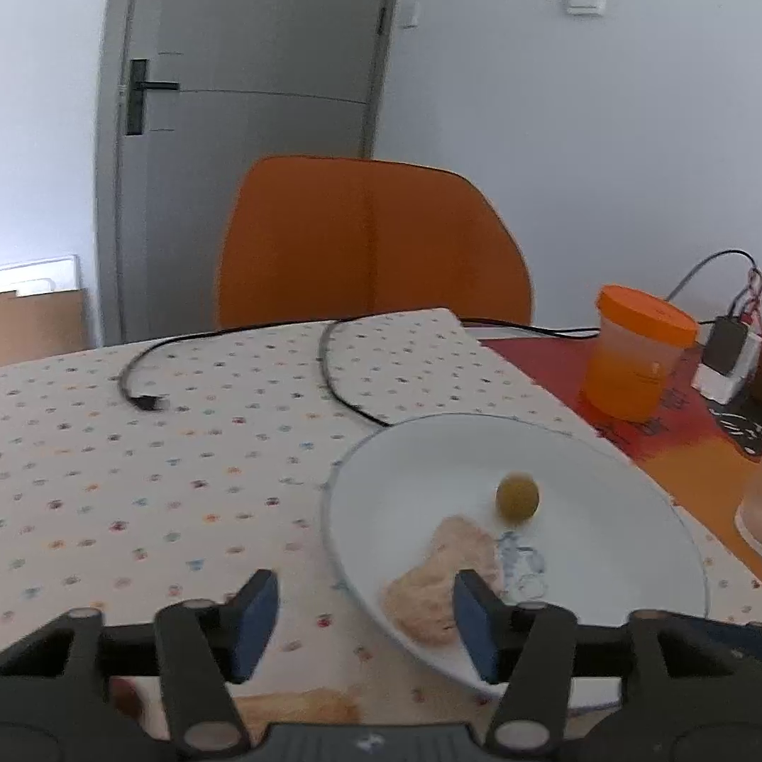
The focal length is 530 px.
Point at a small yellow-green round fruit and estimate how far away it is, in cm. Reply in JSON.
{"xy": [518, 499], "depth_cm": 28.8}
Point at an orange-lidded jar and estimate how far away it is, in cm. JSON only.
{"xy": [633, 355], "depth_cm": 42.1}
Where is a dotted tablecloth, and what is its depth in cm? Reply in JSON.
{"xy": [55, 479], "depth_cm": 28.5}
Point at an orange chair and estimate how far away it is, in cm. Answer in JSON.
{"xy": [374, 245], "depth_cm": 71.6}
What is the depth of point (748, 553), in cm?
32.0
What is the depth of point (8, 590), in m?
0.215
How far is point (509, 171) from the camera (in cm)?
108.4
